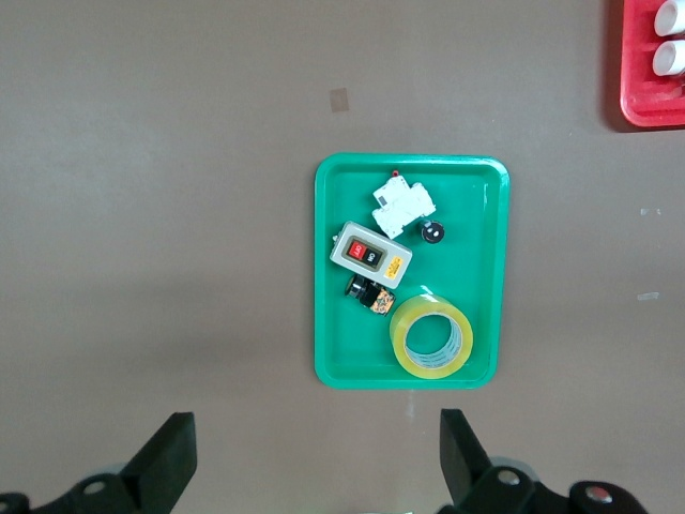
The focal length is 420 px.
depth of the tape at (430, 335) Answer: Roughly 61.8 cm from the viewpoint.
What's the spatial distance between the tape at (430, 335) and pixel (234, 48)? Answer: Roughly 48.3 cm in a straight line.
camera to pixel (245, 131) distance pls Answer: Roughly 56.3 cm from the viewpoint.
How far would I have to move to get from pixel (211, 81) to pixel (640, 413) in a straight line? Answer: Around 81.1 cm.
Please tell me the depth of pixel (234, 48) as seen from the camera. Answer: Around 54.5 cm.
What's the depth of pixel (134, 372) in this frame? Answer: Its depth is about 61.6 cm.
